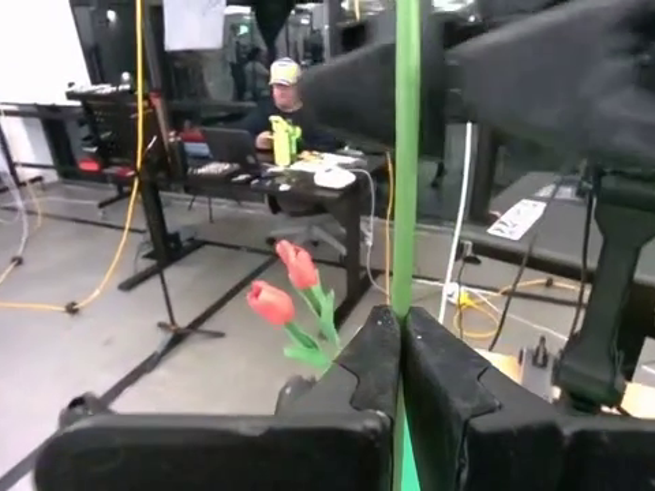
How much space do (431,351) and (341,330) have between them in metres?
2.230

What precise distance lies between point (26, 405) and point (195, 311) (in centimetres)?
83.8

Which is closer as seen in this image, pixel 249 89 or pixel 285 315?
pixel 285 315

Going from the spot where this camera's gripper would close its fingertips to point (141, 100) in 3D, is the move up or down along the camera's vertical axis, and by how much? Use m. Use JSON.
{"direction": "up", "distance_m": 0.657}

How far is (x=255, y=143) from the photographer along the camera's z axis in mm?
2428

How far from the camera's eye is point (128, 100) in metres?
2.061

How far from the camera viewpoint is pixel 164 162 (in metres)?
2.182

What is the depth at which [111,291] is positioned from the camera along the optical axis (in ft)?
8.909

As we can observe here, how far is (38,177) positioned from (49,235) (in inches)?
50.26

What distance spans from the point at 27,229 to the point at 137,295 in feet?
5.085

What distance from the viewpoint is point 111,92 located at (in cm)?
207.9

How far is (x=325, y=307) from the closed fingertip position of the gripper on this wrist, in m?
0.402

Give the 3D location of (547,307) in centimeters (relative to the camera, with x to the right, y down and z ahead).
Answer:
(112.8, 31.8, 216.8)

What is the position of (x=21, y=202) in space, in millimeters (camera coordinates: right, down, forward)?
(-2706, -380, 4109)

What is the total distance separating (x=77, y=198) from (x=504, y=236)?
4.194m

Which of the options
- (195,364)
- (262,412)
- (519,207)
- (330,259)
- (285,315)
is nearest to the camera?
(285,315)

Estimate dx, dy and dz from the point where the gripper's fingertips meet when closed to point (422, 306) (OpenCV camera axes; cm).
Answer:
(50.9, 31.6, 230.3)

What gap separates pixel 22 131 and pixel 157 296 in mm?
2739

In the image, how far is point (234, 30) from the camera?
323.9 centimetres

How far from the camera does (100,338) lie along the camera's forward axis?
2.296 m

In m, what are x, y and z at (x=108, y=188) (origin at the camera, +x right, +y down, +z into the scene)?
(-2.060, -0.534, 4.334)

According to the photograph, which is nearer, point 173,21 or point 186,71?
point 173,21

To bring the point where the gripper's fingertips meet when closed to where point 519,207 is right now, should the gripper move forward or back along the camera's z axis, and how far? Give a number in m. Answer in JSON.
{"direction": "forward", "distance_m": 0.951}

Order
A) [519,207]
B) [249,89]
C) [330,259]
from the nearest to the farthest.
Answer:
[519,207] → [330,259] → [249,89]

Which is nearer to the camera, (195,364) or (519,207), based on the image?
(519,207)

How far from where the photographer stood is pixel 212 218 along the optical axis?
12.008ft

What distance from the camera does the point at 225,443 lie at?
3.5 centimetres
